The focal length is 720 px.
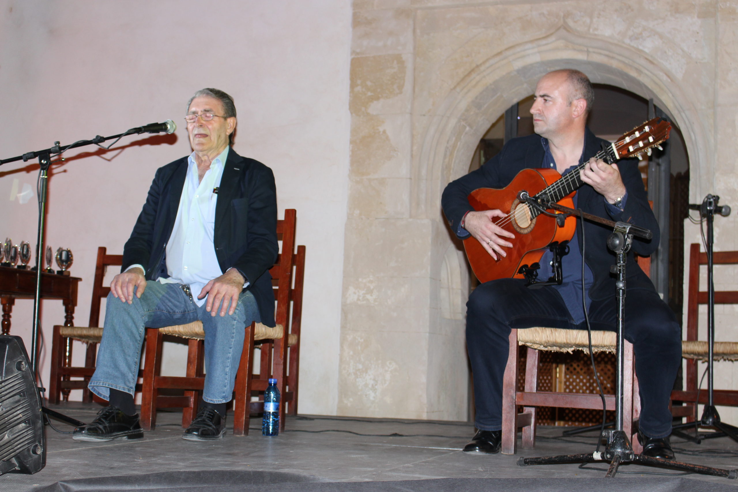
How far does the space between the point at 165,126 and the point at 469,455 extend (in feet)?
5.87

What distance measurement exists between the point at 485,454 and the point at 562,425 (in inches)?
116

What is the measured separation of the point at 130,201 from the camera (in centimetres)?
486

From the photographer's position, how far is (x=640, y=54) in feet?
13.4

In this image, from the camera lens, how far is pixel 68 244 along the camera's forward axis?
4930mm

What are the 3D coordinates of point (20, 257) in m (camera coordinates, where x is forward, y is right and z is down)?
(4.23, -2.05, 0.07)

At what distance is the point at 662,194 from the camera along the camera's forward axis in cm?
432

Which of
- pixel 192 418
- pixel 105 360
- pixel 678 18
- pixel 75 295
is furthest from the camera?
pixel 75 295

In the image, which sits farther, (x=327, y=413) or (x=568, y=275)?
(x=327, y=413)

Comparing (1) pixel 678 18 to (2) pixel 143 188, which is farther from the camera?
(2) pixel 143 188

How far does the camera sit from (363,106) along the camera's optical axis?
4.48m

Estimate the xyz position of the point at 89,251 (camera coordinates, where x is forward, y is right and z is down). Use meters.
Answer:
(4.89, -1.90, 0.04)

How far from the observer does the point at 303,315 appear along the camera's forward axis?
4496 millimetres

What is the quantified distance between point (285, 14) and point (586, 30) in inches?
75.2

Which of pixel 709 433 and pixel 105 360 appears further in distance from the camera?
pixel 709 433

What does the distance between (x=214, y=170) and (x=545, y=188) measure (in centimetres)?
139

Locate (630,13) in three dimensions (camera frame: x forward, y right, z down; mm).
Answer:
(4113, 1498, -1327)

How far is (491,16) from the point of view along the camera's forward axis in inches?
171

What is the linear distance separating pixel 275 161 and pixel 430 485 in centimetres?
329

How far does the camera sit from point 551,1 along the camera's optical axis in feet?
13.9

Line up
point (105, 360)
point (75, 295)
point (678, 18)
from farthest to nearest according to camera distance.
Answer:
point (75, 295) > point (678, 18) > point (105, 360)

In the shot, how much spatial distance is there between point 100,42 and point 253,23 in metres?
1.17

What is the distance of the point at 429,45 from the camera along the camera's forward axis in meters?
4.44
